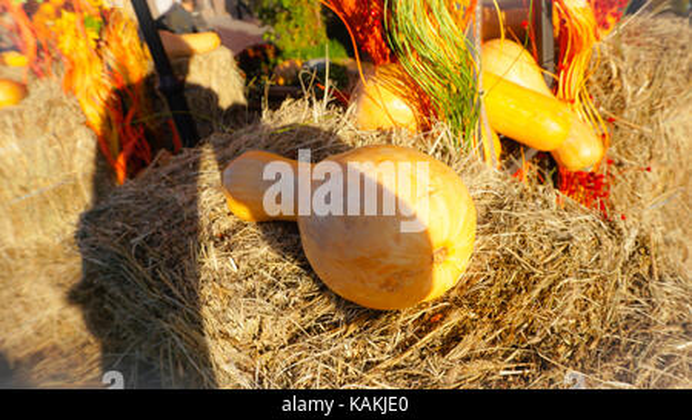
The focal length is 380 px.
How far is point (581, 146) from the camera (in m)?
2.008
